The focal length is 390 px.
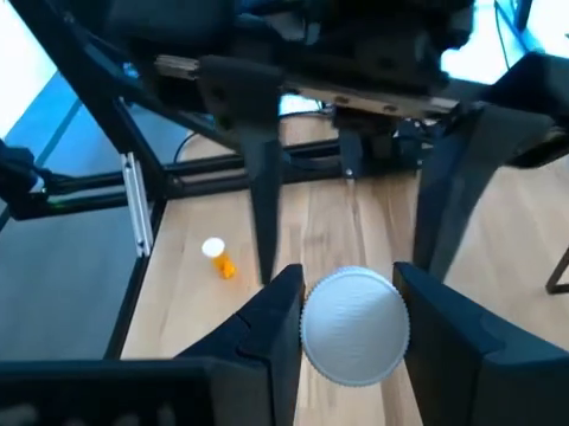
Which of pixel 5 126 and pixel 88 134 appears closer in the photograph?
pixel 88 134

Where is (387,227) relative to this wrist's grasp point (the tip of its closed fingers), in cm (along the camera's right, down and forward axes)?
(12.1, 0.1, 40.8)

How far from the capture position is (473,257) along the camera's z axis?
0.458 m

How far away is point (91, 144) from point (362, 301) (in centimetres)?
259.6

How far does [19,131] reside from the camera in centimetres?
264.9

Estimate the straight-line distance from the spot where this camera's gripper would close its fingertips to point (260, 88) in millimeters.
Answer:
85

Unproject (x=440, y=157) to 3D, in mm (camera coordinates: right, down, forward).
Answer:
(74, -26, 176)

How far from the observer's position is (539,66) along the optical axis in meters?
0.137

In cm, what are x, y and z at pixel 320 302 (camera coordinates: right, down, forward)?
(0.9, 2.1, 9.0)

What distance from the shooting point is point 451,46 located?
14.4cm

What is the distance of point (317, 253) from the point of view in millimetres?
515

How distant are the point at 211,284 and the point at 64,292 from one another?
1.414m

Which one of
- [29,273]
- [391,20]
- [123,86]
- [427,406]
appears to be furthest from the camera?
[29,273]

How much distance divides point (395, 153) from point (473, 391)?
54.1cm

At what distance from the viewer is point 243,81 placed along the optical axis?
0.150 m

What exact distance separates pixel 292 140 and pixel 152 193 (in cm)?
24.7

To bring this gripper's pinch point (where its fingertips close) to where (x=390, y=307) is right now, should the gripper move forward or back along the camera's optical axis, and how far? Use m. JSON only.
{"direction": "back", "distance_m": 0.019}

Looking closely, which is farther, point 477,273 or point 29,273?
point 29,273

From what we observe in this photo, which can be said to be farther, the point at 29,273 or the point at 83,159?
the point at 83,159

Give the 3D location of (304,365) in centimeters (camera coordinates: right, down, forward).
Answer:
(2.2, 16.9, 42.6)

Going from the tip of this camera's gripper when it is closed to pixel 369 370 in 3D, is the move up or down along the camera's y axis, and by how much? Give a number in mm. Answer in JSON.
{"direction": "down", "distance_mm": 18}

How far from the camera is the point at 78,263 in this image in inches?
68.79

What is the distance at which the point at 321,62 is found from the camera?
0.144 meters

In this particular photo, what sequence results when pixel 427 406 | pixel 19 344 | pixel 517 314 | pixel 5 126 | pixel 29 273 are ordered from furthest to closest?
pixel 5 126 > pixel 29 273 > pixel 19 344 > pixel 517 314 > pixel 427 406

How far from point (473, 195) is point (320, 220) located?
39.0cm

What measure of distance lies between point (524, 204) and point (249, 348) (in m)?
0.538

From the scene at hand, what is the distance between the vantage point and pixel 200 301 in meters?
0.511
